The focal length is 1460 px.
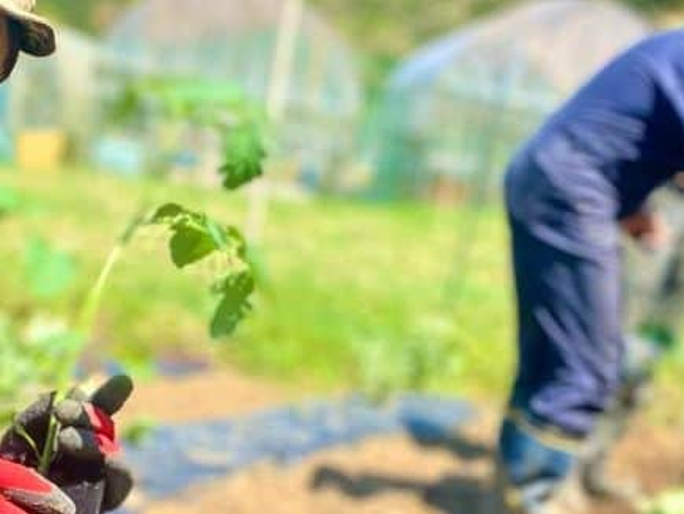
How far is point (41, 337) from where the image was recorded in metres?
4.00

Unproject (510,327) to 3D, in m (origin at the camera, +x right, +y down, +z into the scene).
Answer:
(1.04, 0.44, 8.94)

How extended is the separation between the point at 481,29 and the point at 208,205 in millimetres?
10125

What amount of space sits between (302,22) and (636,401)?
17.4 meters

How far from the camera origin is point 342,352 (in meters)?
6.97

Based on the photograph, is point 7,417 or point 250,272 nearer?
point 250,272

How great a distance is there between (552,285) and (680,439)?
2487 mm

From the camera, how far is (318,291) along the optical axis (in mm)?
9029

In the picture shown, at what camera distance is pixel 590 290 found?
403cm

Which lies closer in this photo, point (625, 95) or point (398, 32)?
point (625, 95)

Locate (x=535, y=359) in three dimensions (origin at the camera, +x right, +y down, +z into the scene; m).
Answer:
(0.56, 0.30, 4.20)

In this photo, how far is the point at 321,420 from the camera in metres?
5.50

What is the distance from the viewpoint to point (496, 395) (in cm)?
686

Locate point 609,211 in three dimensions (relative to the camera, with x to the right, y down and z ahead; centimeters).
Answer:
(75, -13, 406)

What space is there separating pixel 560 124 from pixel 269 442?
171cm

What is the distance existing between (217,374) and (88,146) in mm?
14960

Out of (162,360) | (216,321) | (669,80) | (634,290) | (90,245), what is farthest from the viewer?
(90,245)

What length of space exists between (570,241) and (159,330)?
3.53m

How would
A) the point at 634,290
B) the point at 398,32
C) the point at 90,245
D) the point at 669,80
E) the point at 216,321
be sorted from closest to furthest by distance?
the point at 216,321
the point at 669,80
the point at 634,290
the point at 90,245
the point at 398,32

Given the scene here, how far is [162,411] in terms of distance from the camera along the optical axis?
18.8ft

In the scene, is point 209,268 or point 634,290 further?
point 634,290

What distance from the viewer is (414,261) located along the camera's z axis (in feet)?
40.3

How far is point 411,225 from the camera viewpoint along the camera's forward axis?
52.9 feet
